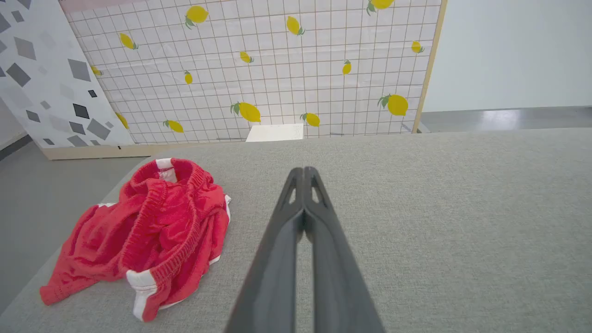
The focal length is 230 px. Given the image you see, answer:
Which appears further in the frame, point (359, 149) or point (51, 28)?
point (51, 28)

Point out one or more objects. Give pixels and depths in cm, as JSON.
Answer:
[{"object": "garment", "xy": [148, 231], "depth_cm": 22.2}]

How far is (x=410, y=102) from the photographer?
0.873m

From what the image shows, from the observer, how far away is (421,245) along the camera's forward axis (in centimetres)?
23.2

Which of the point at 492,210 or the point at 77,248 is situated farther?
the point at 492,210

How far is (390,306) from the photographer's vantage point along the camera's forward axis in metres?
0.191

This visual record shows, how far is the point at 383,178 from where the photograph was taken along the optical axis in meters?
0.319

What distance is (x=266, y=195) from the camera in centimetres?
31.5

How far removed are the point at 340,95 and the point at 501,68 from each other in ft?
2.419

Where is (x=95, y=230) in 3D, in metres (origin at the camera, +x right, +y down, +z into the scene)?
(-0.209, 0.076, 0.234)

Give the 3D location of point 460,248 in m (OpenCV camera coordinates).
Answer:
(0.169, 0.092, 0.225)

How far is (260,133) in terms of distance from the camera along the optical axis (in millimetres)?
923

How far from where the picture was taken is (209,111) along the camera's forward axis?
0.946 meters

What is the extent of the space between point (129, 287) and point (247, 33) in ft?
2.532

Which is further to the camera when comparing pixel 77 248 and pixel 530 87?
pixel 530 87

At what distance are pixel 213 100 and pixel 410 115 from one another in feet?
2.585

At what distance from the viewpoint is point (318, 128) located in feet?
3.169

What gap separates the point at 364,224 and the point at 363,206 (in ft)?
0.088
